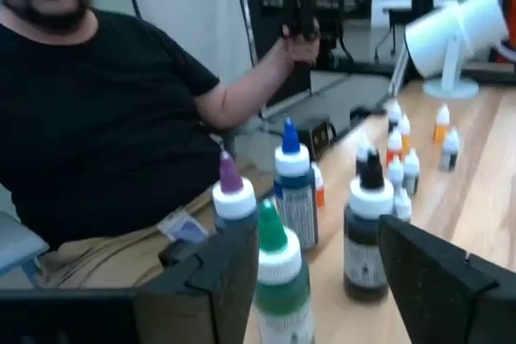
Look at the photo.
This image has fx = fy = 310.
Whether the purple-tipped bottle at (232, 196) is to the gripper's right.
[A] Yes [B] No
B
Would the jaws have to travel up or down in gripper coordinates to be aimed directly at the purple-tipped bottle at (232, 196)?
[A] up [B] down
B
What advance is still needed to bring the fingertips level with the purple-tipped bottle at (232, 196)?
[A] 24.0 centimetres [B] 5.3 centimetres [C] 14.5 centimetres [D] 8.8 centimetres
D
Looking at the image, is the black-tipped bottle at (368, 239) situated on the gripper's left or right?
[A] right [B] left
A
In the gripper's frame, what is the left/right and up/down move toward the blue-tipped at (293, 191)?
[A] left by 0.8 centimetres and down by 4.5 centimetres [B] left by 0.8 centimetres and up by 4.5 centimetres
A
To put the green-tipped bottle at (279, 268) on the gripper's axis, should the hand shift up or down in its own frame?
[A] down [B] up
A
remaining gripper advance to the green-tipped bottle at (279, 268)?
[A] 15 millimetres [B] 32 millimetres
B
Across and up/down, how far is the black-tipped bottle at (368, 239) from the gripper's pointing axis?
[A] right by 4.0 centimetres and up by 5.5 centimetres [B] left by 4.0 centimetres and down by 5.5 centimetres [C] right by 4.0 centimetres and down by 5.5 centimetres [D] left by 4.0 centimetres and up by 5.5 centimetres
C
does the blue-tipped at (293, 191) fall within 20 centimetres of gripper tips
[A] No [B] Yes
B
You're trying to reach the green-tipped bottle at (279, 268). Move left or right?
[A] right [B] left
B
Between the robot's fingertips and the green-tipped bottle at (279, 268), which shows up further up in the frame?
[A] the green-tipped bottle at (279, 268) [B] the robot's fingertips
B
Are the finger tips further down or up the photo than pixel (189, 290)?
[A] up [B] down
A
